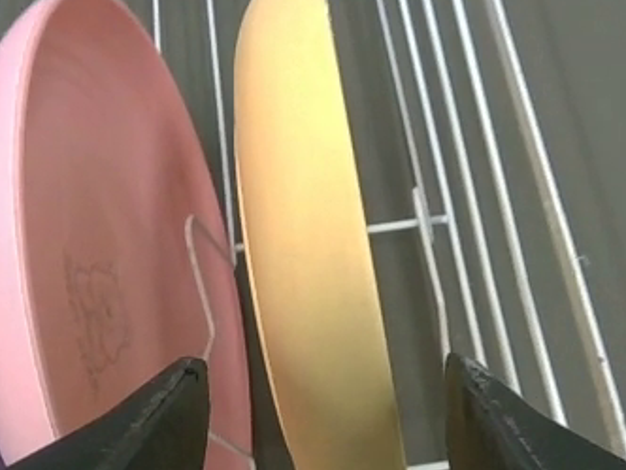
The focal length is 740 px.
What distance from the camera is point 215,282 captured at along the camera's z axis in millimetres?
308

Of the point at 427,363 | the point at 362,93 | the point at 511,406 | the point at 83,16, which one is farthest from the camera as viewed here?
the point at 362,93

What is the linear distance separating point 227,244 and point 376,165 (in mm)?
96

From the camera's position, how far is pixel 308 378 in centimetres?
15.3

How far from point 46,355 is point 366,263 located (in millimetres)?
67

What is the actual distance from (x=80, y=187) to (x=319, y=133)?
106mm

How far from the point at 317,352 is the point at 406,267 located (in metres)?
0.210

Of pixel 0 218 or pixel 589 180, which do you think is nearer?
pixel 0 218

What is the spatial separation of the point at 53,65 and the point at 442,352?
210 mm

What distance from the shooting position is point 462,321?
0.343 meters

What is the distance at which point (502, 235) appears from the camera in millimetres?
362

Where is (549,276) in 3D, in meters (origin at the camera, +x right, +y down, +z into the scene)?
(0.113, 0.020, 0.351)

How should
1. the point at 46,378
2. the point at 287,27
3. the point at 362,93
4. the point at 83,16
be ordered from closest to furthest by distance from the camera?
the point at 46,378 → the point at 287,27 → the point at 83,16 → the point at 362,93

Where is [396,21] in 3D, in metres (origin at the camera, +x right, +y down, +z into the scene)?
(0.047, -0.118, 0.417)

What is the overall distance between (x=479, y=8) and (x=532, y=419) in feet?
1.166

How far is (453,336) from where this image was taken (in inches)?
13.39

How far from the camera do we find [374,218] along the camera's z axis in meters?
0.367

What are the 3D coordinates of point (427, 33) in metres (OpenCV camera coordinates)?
(0.063, -0.111, 0.414)

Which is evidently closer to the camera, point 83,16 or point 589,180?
point 83,16

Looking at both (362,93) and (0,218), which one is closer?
(0,218)

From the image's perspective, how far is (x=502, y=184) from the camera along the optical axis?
1.206 feet

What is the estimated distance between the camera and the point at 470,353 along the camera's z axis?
1.105 feet

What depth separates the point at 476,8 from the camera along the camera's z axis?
0.420 metres
